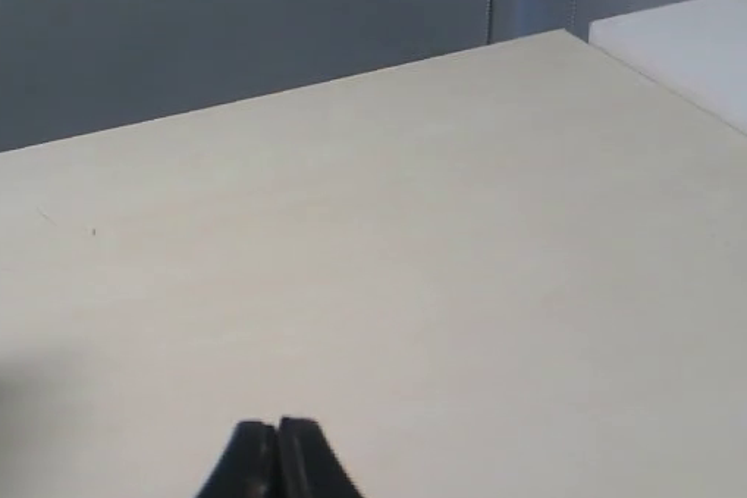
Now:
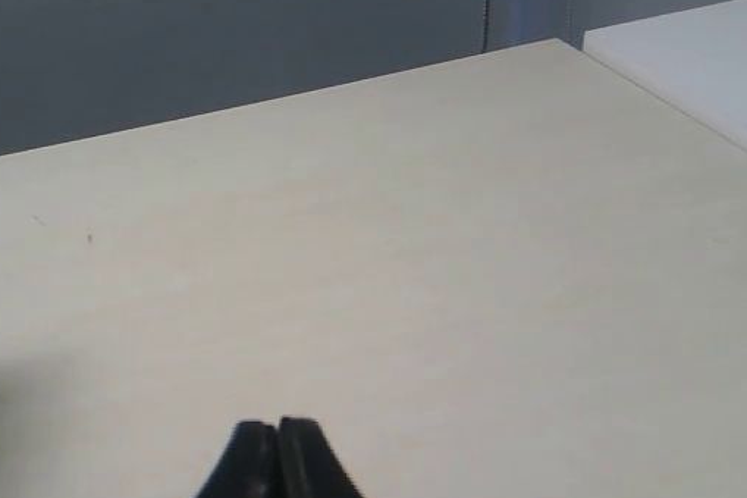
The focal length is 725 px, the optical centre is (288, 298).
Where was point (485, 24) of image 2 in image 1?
[489, 14]
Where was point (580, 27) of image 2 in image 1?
[585, 17]
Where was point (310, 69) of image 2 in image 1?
[313, 62]
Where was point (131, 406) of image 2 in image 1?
[134, 401]
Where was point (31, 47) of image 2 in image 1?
[33, 42]
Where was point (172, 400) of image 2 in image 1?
[175, 395]
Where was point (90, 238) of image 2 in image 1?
[93, 233]
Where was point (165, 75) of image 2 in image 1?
[167, 69]
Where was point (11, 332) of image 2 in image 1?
[14, 328]
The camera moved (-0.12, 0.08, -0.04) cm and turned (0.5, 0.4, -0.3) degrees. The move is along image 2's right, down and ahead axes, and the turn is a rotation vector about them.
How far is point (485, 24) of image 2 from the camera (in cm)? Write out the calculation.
Match in image 1: (489, 14)
Lens distortion: small
Corrected for the turn = (489, 14) rotated by (-0.5, -0.4, 0.3) degrees = (484, 23)
Disparity in x = 484 - 485 = -1 px, too small to triangulate
Depth ~ 96.8 cm
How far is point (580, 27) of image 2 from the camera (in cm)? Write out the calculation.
Match in image 1: (585, 17)
Lens distortion: small
Corrected for the turn = (585, 17) rotated by (-0.5, -0.4, 0.3) degrees = (580, 27)
Disparity in x = 580 - 580 = 0 px, too small to triangulate
Depth ~ 97.2 cm
